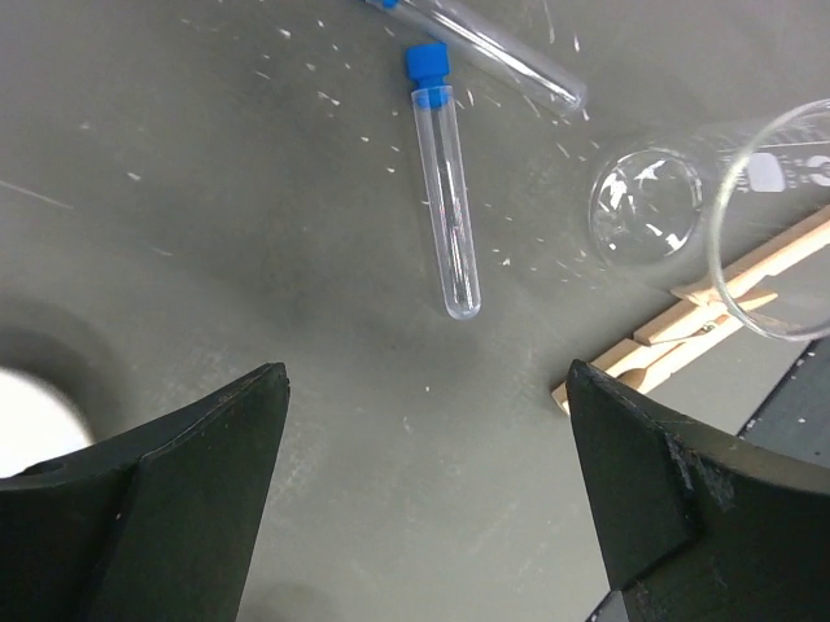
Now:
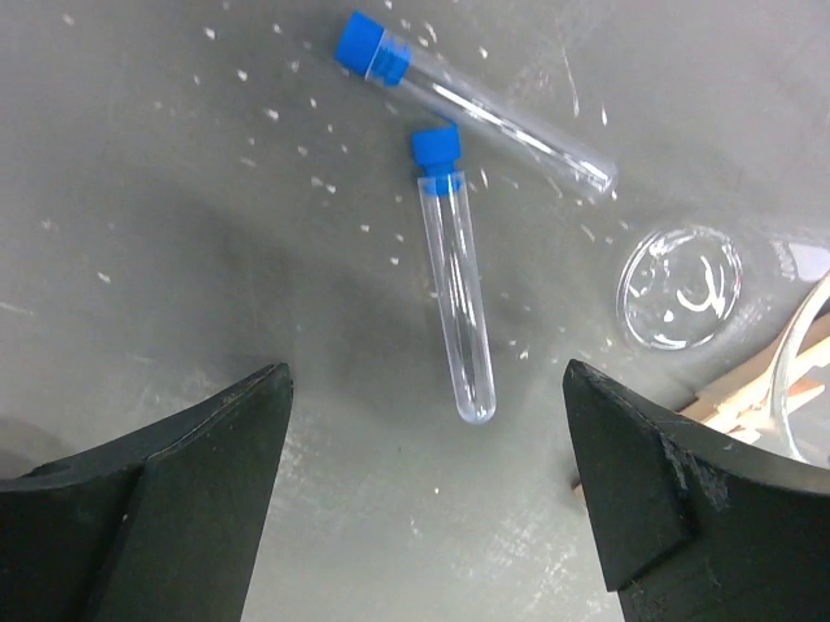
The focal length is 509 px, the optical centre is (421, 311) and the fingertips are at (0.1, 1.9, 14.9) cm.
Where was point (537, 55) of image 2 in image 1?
out of view
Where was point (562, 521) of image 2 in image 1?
[541, 422]
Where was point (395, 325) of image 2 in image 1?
[391, 229]
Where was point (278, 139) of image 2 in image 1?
[290, 56]
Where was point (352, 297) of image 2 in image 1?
[352, 203]
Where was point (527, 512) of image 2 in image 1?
[509, 413]
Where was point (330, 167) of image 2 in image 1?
[334, 83]
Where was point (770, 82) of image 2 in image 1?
[725, 17]
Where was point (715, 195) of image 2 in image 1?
[676, 119]
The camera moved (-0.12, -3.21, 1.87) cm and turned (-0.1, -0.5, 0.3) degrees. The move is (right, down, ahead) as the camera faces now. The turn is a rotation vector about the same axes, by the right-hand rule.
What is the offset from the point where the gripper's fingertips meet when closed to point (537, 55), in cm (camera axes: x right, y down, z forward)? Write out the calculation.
Same point in image 1: out of view, so can't triangulate
Depth by eye ≈ 14.0 cm
Right of the camera ≈ 3.2 cm
Down from the camera ≈ -7.2 cm
From the fingertips = (right, down, depth) − fingertips = (3.2, -7.2, 14.0) − (0.1, 1.9, 14.9) = (3.1, -9.1, -0.9) cm
Between the fingers? no
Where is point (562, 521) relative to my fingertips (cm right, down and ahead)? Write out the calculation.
Same point in image 1: (541, 422)
Lens distortion: small
With the camera's turn undone = (541, 422) rotated by (0.1, 0.5, -0.3) degrees = (546, 421)
Disparity in y = 421 − 521 = -100 px
Pixels from centre = 421 − 311 = 110 px
Depth = (focal length × move down − pixels from centre × move ahead) ÷ disparity = (509 × (-3.21) − 110 × 1.87) ÷ (-100) = (-1633.89 − 205.7) ÷ (-100) = -1839.59 ÷ (-100) = 18.4 cm
Right of the camera = (x − centre x) × depth ÷ focal length = (562 − 421) × 18.4 ÷ 509 = 5.1 cm
Down from the camera = (y − centre y) × depth ÷ focal length = (521 − 311) × 18.4 ÷ 509 = 7.6 cm
From the fingertips = (right, down, depth) − fingertips = (5.1, 7.6, 18.4) − (0.1, 1.9, 14.9) = (5.0, 5.7, 3.5) cm
Between the fingers? no
